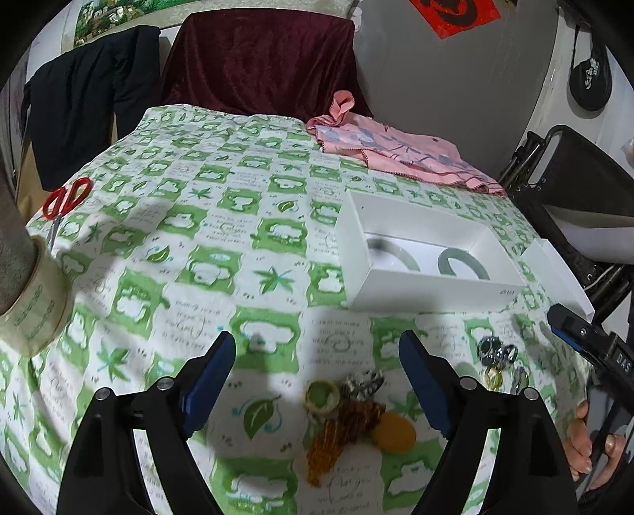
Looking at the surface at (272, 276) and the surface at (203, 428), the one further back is the surface at (272, 276).
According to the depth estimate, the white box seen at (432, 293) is 17 centimetres from the camera.
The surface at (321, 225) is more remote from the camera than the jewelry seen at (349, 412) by 12 centimetres.
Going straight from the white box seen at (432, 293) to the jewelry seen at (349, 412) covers 11 centimetres.
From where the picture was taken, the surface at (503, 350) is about 17 centimetres away.
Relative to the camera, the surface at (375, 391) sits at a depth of 12 centimetres.
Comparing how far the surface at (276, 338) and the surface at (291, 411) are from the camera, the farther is the surface at (276, 338).
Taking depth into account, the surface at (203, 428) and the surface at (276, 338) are 7 centimetres apart.
